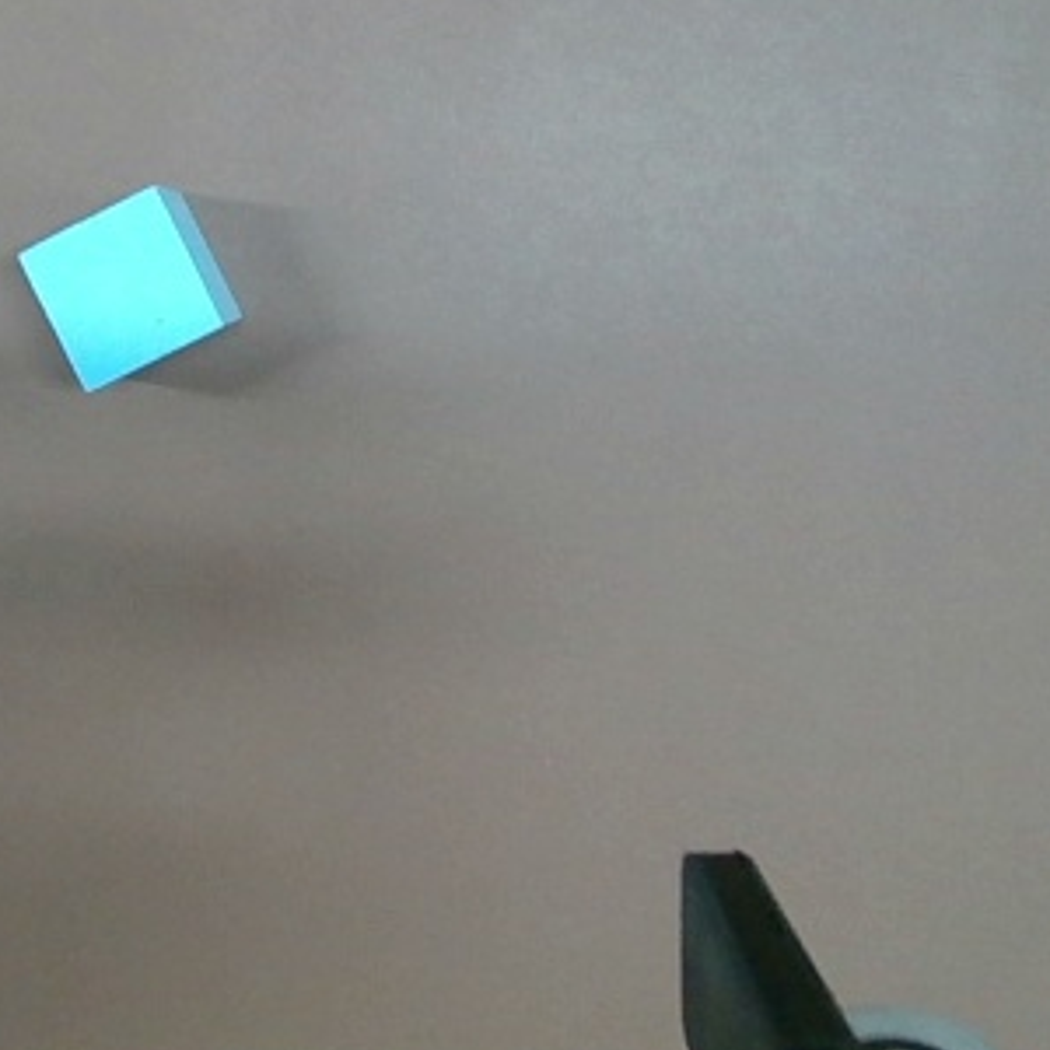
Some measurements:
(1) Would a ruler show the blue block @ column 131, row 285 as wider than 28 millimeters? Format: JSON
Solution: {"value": true}
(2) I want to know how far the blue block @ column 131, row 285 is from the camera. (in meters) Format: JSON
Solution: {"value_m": 0.508}
